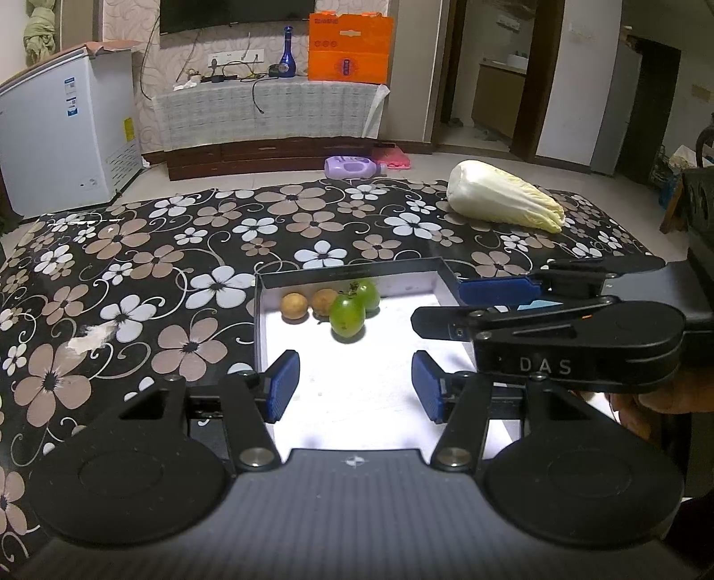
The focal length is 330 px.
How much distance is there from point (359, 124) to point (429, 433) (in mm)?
1685

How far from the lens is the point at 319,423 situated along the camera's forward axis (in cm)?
21.7

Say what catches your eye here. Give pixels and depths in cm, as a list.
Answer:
- green fruits [347, 316]: 26.5 cm
- white box [357, 393]: 23.9 cm

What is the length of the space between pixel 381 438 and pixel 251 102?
5.430 ft

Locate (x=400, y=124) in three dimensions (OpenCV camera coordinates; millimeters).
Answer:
(297, -1040, 2038)

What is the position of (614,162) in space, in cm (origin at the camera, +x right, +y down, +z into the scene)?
(272.7, -125.1, 257.1)

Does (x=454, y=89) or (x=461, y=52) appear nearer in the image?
(x=461, y=52)

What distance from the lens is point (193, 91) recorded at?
130.8 cm

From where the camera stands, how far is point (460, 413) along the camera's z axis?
0.078m

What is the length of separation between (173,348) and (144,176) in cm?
193.4

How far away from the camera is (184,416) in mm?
73

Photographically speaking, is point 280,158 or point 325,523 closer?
point 325,523

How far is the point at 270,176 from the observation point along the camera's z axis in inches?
65.47

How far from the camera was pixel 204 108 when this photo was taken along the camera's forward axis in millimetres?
1382

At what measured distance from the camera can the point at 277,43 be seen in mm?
1556

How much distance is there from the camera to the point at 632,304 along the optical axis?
106mm

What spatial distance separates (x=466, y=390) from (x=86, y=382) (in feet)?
0.979

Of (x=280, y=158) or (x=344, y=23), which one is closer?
(x=344, y=23)
